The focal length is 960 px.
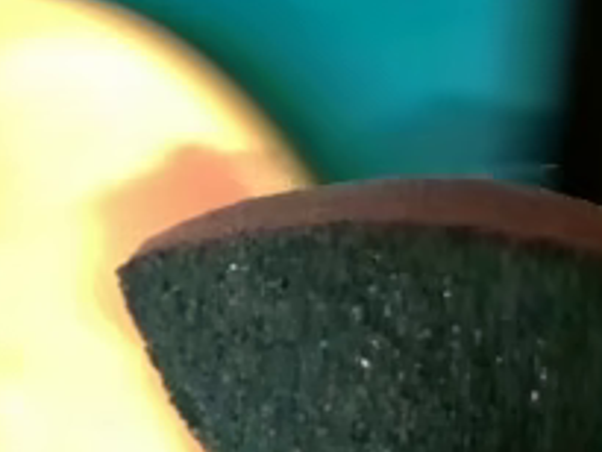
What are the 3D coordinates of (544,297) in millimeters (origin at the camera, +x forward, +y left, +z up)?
(76, -20, -6)

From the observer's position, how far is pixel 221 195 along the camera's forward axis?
0.690 feet

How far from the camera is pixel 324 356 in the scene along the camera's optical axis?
0.079 metres

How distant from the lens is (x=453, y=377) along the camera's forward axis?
0.251ft

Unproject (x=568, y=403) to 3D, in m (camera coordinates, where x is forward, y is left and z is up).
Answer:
(0.076, -0.022, -0.015)

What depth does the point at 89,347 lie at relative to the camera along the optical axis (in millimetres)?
244

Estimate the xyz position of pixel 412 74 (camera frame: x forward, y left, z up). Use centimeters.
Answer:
(18.4, -2.2, 2.9)

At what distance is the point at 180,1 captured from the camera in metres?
0.211

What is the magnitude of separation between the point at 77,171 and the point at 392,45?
0.290 ft

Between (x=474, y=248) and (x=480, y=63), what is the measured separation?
0.350 feet

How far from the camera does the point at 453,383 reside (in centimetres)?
7.6

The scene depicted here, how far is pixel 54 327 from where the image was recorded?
0.249 m

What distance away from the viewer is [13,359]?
0.260m

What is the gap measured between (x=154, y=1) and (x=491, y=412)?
0.526ft

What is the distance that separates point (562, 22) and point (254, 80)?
6.8 cm

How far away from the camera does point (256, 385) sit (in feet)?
0.269

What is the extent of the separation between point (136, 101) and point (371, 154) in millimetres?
60
